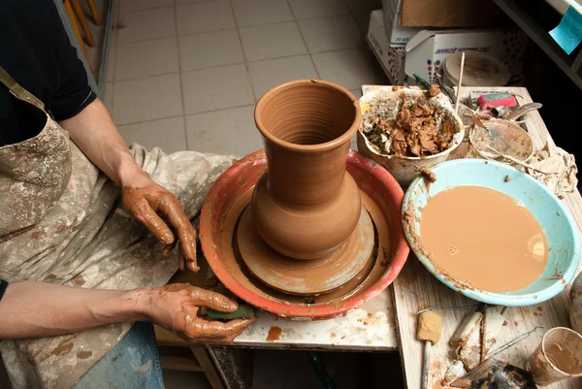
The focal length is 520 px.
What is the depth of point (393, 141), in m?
0.978
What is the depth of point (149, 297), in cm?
82.6
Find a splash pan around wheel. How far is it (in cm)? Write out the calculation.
Position in the image: (303, 304)
Edges: (200, 238), (407, 245)
Size in the image = √((407 - 200)² + (245 - 238)²) = 207 px
Real size ≈ 36.5 cm
Distance = focal length · real size / size in the image = 520 · 36.5 / 207 = 91.7 cm
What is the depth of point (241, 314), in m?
0.820
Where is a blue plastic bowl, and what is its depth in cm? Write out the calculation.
Position in the image: (519, 192)
Edges: (416, 178), (575, 270)
Size in the image = √((575 - 416)² + (270 - 178)²) = 184 px
Real size ≈ 32.2 cm
Distance = focal length · real size / size in the image = 520 · 32.2 / 184 = 91.0 cm
